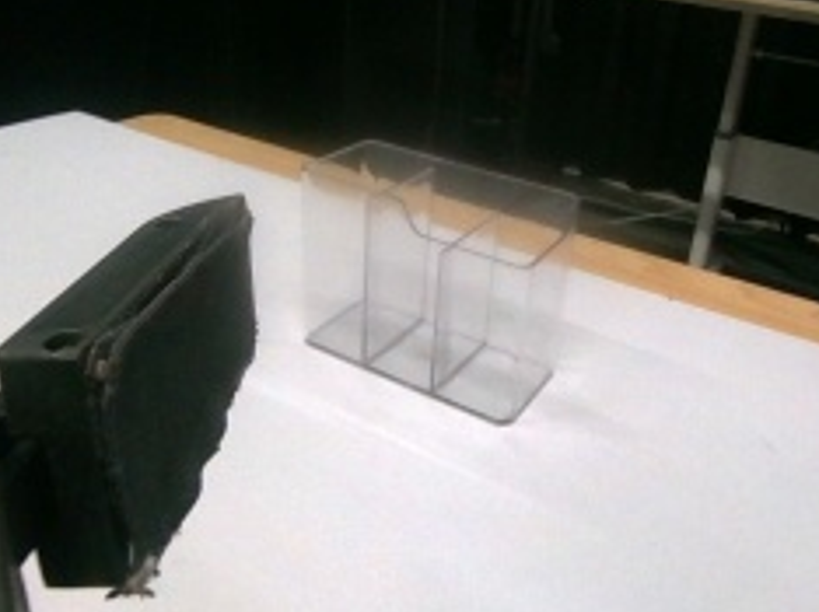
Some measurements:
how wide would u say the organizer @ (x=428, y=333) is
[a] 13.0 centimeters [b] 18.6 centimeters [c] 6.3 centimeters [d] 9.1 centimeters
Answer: a
